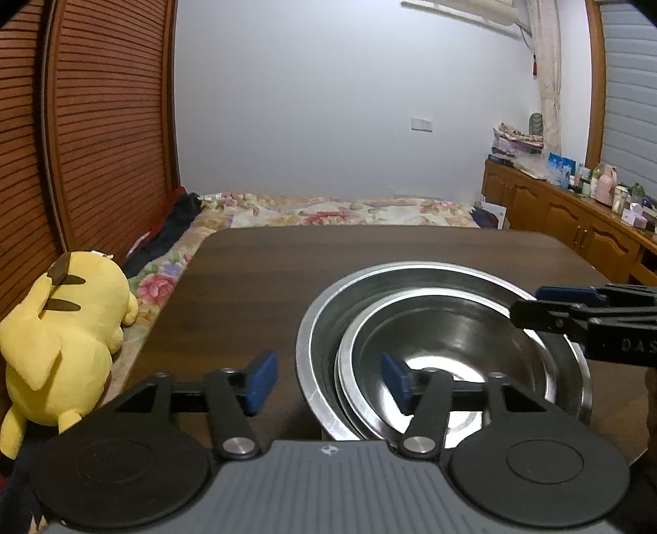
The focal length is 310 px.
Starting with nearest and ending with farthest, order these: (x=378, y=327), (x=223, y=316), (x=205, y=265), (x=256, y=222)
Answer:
1. (x=378, y=327)
2. (x=223, y=316)
3. (x=205, y=265)
4. (x=256, y=222)

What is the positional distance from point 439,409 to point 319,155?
2210 mm

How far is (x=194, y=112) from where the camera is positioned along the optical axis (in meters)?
1.792

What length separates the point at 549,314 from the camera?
150 millimetres

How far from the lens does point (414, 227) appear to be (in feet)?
1.667

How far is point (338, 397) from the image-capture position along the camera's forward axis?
0.143m

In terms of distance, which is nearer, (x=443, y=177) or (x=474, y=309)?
(x=474, y=309)

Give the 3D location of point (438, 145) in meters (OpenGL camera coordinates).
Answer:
(0.802, 1.063, -2.054)

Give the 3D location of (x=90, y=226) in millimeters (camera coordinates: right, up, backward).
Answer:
(-675, 165, -639)

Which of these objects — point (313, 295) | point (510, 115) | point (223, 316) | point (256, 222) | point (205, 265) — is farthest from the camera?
point (510, 115)

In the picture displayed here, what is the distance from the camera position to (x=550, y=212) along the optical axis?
143.7 cm

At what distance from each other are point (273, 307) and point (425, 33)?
237.0cm

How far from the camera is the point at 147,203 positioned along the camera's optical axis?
3.229 ft

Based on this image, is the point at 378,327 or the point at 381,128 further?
the point at 381,128

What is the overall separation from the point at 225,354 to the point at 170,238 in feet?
2.883

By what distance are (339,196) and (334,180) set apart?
128 millimetres

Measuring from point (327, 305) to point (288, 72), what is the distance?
84.85 inches

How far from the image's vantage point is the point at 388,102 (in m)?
1.879

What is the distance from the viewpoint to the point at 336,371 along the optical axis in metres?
0.155

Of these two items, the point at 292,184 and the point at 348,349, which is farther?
the point at 292,184

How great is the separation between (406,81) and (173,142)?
1647 mm

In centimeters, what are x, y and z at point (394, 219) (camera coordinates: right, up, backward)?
(28.2, 30.2, -135.3)

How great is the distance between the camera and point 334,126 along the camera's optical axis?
1.957 m
